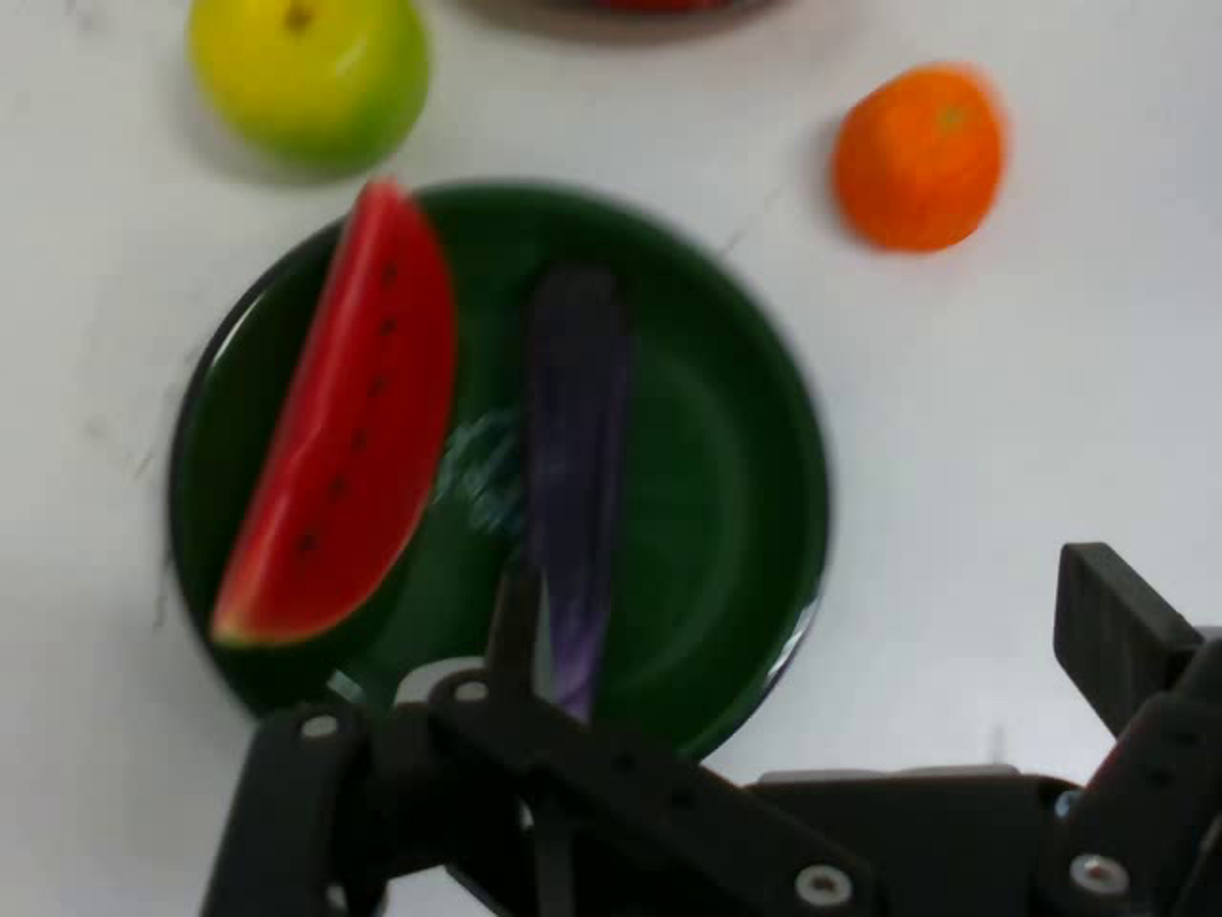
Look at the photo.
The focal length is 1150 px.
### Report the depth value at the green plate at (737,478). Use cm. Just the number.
40.3

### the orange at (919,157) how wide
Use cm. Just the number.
6.1

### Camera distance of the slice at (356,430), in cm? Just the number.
34.5

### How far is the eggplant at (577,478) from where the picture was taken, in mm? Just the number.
379

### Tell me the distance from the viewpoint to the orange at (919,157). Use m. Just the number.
0.392

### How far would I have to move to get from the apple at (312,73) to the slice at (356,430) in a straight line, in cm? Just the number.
12.0

